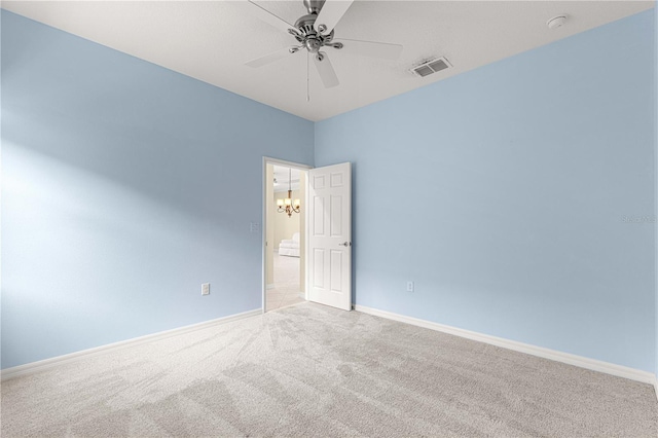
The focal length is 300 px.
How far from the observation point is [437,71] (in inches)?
125

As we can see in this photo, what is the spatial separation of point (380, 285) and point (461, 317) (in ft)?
3.41

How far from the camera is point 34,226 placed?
238 cm

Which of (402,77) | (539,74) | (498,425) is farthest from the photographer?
(402,77)

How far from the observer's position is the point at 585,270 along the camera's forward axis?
8.20 ft

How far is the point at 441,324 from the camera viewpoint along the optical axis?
3348 millimetres

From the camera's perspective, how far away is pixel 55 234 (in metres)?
2.47

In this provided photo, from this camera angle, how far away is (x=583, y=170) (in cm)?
252

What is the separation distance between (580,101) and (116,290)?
14.7ft

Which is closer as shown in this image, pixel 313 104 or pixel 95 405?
pixel 95 405

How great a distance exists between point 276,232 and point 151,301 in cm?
1032

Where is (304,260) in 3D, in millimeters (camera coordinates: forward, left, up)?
(4898, 401, -691)

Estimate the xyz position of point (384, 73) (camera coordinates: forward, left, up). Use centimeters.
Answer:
(322, -60, 159)

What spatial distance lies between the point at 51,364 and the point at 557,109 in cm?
486

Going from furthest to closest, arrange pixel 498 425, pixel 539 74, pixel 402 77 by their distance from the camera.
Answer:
pixel 402 77, pixel 539 74, pixel 498 425

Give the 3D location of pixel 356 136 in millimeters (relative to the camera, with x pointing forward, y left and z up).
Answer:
(4234, -391, 1188)

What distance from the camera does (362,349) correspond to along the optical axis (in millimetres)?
2861

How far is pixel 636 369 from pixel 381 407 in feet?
6.77

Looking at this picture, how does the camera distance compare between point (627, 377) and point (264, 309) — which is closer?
point (627, 377)

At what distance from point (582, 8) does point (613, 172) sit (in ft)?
4.22

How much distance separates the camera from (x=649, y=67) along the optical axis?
227 centimetres

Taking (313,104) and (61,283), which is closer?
(61,283)

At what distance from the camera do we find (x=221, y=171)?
3576 mm
